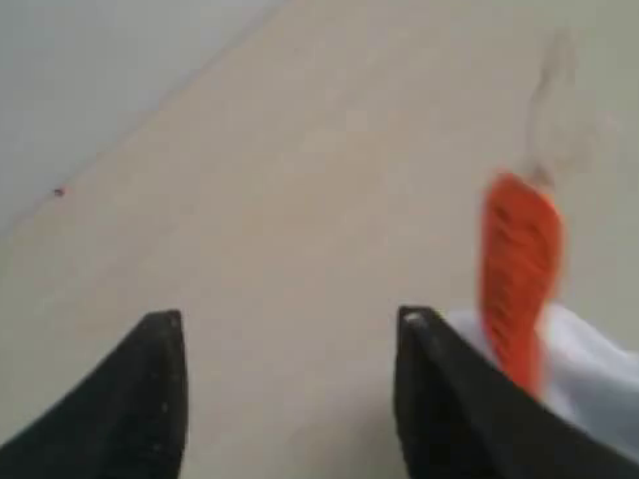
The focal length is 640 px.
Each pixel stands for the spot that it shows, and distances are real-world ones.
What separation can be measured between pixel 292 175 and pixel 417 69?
0.072m

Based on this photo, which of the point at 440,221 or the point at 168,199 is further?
the point at 168,199

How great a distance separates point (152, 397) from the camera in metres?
0.110

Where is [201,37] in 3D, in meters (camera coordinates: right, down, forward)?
(-0.068, -0.117, 0.360)

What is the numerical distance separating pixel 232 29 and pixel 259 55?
0.110 ft

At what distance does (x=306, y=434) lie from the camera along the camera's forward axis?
23.5cm

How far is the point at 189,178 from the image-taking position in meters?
0.333

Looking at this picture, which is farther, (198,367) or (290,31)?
(290,31)

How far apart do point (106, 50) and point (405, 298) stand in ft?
0.739

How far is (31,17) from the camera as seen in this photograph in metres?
0.316

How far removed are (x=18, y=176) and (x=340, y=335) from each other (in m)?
0.260

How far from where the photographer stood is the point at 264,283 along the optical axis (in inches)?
10.82

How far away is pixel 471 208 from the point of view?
23.4 cm

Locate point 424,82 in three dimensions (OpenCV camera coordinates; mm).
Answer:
(45, -66, 270)

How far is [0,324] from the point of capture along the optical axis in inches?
14.69

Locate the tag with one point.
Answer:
[518, 273]

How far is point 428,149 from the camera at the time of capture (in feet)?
0.838
